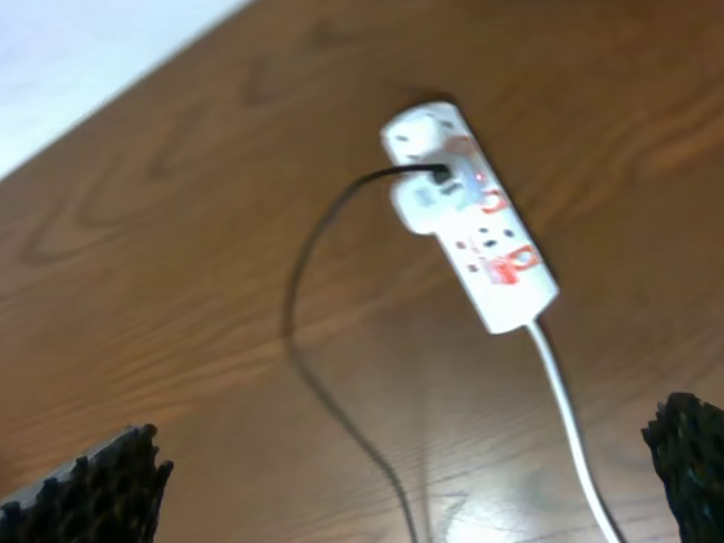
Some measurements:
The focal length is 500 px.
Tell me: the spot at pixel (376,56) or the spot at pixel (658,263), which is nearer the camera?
spot at pixel (658,263)
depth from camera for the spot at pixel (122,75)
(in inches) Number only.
21.7
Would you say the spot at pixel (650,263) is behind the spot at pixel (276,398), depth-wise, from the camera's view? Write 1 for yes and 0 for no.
0
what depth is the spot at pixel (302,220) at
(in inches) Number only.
19.6
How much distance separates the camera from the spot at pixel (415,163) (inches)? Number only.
17.1
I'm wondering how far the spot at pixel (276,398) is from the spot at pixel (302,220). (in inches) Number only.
7.0
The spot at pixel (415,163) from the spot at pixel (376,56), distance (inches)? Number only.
4.9
